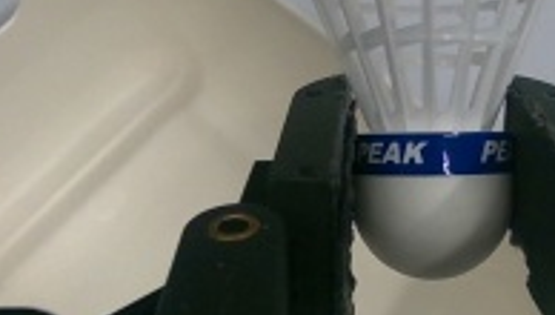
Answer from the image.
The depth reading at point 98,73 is 33 cm.
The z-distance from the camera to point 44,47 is 30 cm.
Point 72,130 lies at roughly 34 cm from the camera.
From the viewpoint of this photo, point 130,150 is 35 cm away.
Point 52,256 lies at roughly 34 cm from the camera.
